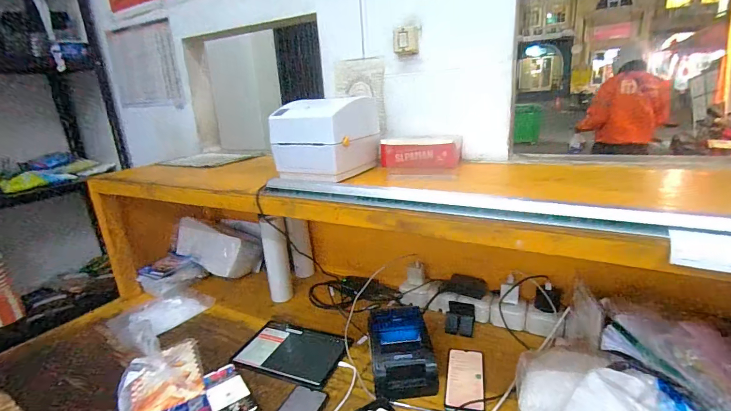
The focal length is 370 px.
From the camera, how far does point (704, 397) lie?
0.499 meters

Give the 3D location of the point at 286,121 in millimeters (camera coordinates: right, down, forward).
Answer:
(-163, -174, 754)

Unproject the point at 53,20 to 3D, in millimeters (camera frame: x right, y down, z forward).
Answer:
(-1096, -651, 1278)

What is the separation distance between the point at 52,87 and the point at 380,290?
5.487 ft

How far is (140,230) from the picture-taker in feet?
3.775

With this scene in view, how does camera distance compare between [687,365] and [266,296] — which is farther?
[266,296]

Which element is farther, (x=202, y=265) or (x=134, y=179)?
(x=202, y=265)

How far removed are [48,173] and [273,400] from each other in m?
1.494

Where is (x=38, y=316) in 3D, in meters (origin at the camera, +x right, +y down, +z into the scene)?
(-1.245, 0.422, 1.385)

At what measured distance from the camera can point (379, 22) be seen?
90.8 centimetres

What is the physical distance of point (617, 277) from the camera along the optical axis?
75.5 cm

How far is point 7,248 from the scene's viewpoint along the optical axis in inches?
56.72

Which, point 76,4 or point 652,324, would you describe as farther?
point 76,4

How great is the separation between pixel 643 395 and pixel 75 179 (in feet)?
6.204

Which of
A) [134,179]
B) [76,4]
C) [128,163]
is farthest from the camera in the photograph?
[128,163]

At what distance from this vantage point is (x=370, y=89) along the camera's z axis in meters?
0.968

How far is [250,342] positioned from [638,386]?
0.762m

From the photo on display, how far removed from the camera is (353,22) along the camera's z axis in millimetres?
934

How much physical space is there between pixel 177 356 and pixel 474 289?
0.686 meters

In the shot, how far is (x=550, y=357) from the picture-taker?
1.916ft

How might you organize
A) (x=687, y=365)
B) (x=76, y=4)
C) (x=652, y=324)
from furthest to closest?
(x=76, y=4), (x=652, y=324), (x=687, y=365)

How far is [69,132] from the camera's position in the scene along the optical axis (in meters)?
1.595

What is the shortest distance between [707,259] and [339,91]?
2.746ft
